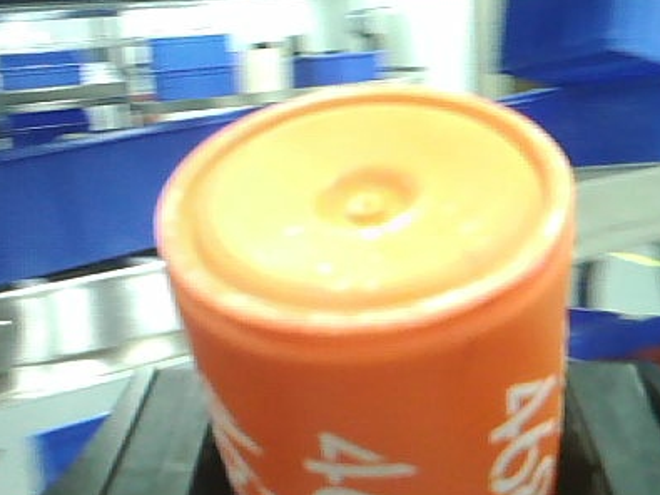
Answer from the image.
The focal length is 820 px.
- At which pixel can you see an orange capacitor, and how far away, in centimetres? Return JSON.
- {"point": [368, 372], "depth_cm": 8}
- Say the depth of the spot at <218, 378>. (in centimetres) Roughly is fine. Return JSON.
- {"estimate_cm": 9}
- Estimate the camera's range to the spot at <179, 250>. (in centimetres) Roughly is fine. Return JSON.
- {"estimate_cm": 9}
